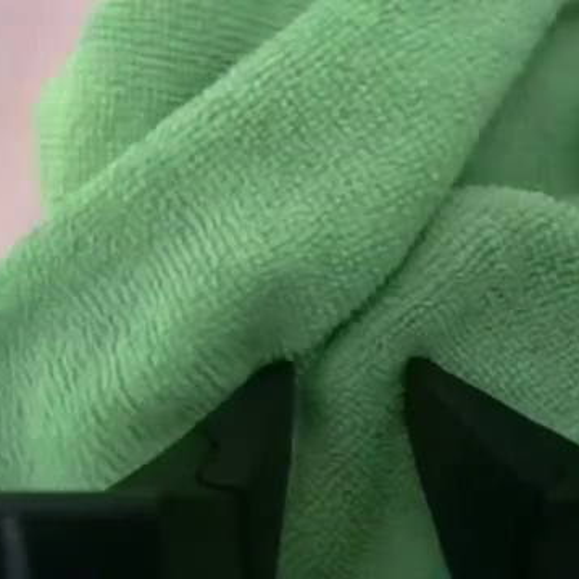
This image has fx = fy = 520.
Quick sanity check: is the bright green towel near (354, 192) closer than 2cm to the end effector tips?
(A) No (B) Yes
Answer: A
